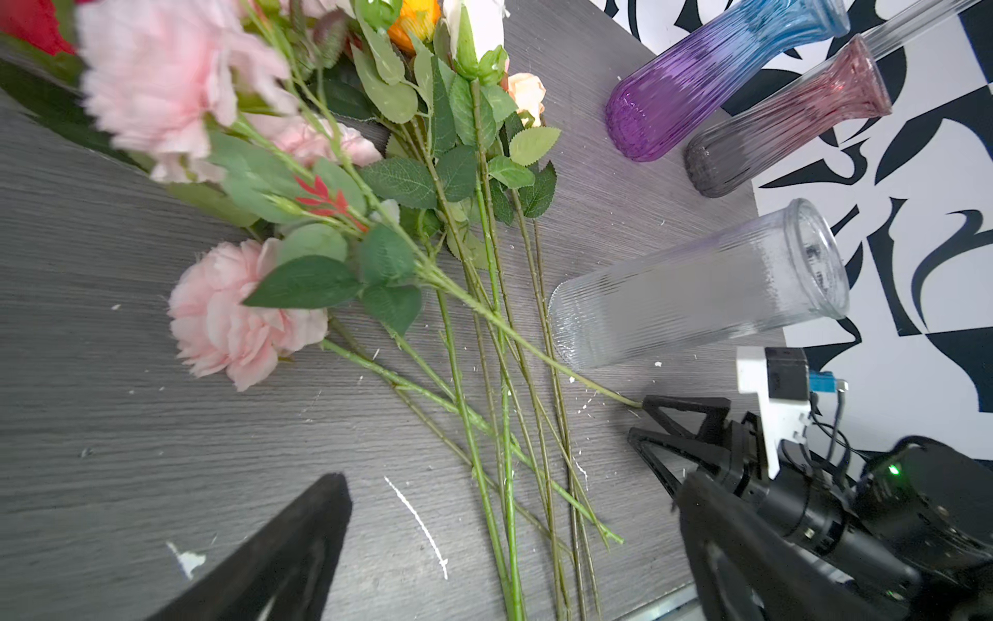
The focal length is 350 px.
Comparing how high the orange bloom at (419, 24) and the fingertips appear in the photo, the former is higher.
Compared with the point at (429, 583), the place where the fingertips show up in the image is higher.
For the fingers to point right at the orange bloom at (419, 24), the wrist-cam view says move up.
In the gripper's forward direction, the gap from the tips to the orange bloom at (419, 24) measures 27.4 cm.
